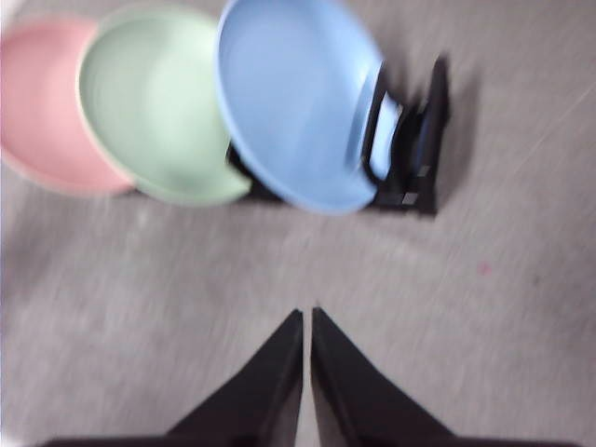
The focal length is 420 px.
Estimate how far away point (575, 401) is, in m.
0.290
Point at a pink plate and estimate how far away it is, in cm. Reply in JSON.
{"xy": [48, 146], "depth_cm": 44.1}
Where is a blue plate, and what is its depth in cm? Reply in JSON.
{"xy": [299, 64], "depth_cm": 38.0}
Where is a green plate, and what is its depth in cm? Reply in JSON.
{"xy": [150, 107], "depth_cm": 40.2}
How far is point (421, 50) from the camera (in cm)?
46.1
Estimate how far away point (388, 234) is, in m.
0.384
